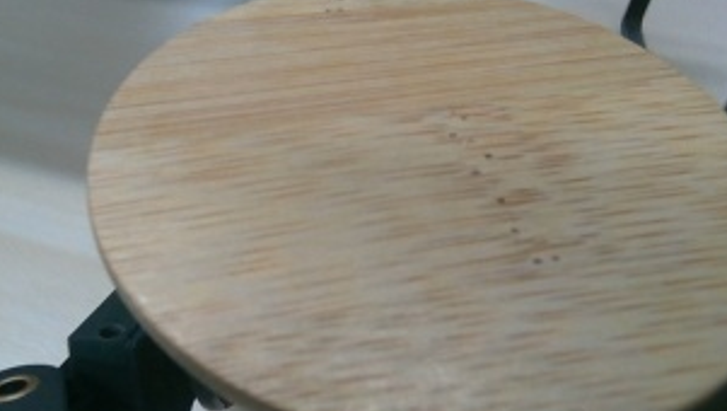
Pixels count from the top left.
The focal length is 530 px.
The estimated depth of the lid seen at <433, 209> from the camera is 0.068 m.
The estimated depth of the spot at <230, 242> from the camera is 0.062 m.
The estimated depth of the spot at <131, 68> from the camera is 0.369 m.
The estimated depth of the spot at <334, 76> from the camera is 0.086 m.
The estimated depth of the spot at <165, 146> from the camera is 0.073 m.
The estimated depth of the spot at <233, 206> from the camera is 0.066 m.
